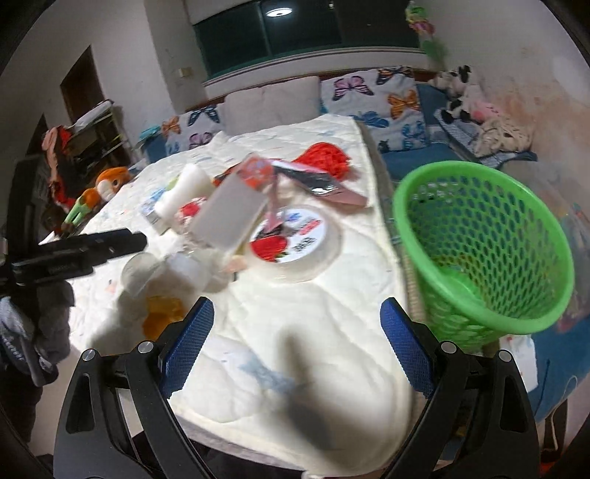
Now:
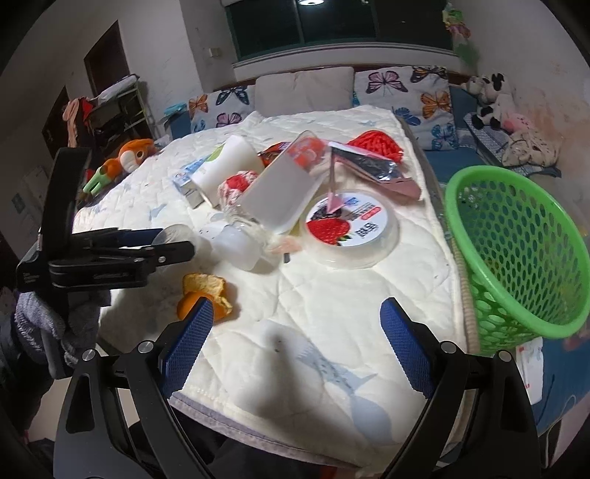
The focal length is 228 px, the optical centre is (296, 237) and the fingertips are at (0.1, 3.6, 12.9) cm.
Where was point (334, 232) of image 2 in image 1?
[273, 249]
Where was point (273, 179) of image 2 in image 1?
[221, 204]
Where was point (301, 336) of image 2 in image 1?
[244, 347]
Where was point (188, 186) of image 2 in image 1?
[153, 215]
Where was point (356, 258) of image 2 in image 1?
[297, 272]
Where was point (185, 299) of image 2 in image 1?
[151, 319]
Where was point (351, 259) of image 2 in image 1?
[292, 274]
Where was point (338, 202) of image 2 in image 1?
[279, 220]
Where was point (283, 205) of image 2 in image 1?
[233, 227]
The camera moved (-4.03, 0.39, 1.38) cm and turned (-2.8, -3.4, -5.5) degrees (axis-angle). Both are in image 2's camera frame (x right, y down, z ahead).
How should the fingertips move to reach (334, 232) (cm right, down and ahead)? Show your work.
Match in image 1: (273, 249)
Lens distortion: small
Corrected for the turn = (273, 249) rotated by (2.8, 3.4, 5.5) degrees = (286, 236)
Disparity in x = 286 - 334 = -48 px
Pixels from centre = 286 - 296 = -10 px
Depth = (focal length * move right - pixels from centre * move ahead) / disparity = (228 * (-4.03) - (-10) * 1.38) / (-48) = (-918.84 - (-13.8)) / (-48) = -905.04 / (-48) = 18.9 cm
Right of the camera = (x - centre x) * depth / focal length = (334 - 296) * 18.9 / 228 = 3.1 cm
Down from the camera = (y - centre y) * depth / focal length = (232 - 237) * 18.9 / 228 = -0.4 cm
From the fingertips = (right, down, depth) - fingertips = (3.1, -0.4, 18.9) - (0.1, 3.6, 12.9) = (3.0, -4.0, 6.0) cm
Between the fingers? no
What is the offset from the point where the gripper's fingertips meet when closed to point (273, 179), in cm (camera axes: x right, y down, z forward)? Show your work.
Match in image 1: (221, 204)
Lens distortion: too large to triangulate
Estimated depth: about 20.3 cm
Right of the camera = (x - centre x) * depth / focal length = (273 - 296) * 20.3 / 228 = -2.0 cm
Down from the camera = (y - centre y) * depth / focal length = (179 - 237) * 20.3 / 228 = -5.2 cm
From the fingertips = (right, down, depth) - fingertips = (-2.0, -5.2, 20.3) - (0.1, 3.6, 12.9) = (-2.1, -8.8, 7.4) cm
Between the fingers? no
